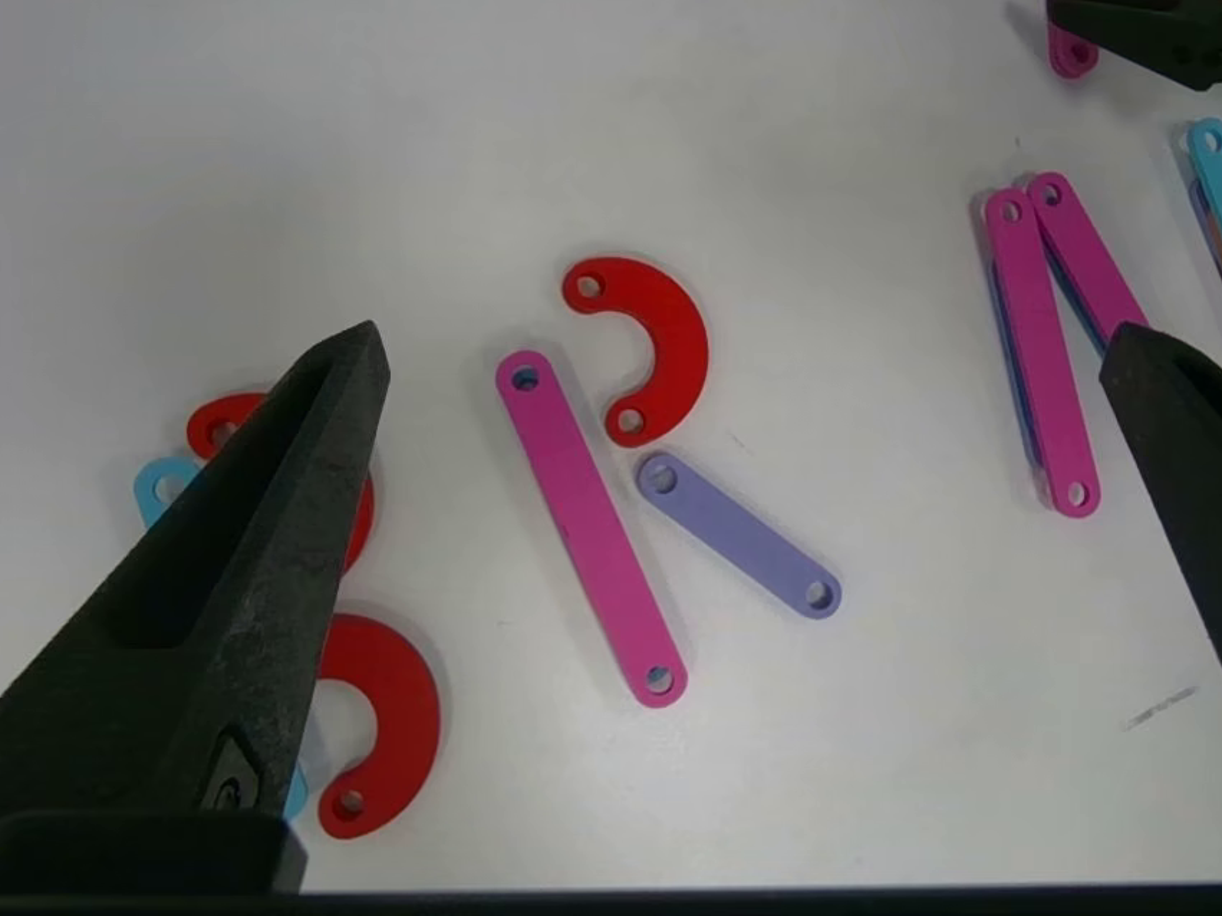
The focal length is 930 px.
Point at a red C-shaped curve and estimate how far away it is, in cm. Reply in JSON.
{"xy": [374, 659], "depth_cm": 30.3}
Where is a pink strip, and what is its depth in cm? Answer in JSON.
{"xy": [539, 411], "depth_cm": 31.7}
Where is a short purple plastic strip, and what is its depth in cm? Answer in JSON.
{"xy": [672, 487], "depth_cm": 33.1}
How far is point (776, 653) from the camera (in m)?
0.33
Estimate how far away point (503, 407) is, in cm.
32.5
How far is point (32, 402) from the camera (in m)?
0.30
